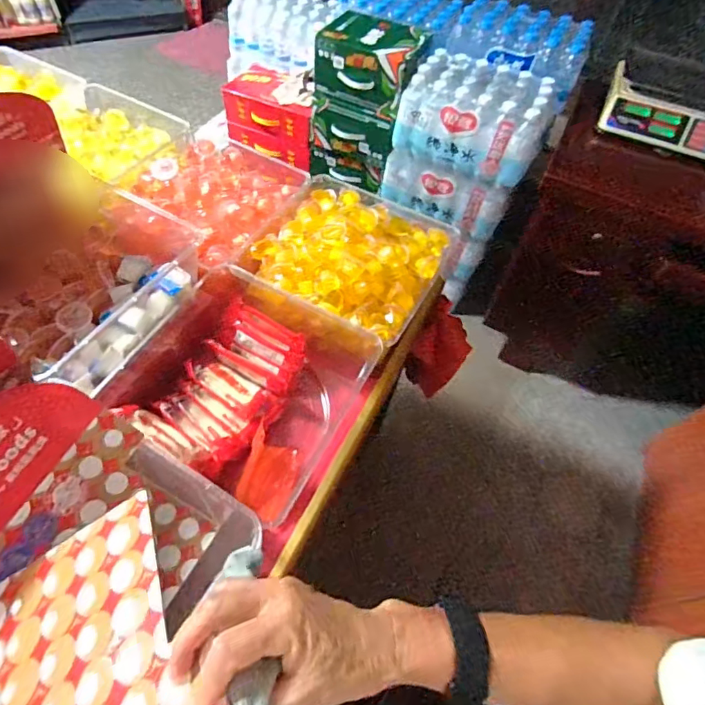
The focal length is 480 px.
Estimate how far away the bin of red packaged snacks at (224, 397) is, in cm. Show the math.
Edge pixels: (153, 336), (319, 462)
True size ~ 31.8 cm
Size in pixels = sqrt((319 - 153)**2 + (462 - 336)**2) = 208 px
Depth = focal length * true size / size in pixels = 480 * 31.8 / 208 = 73.4 cm
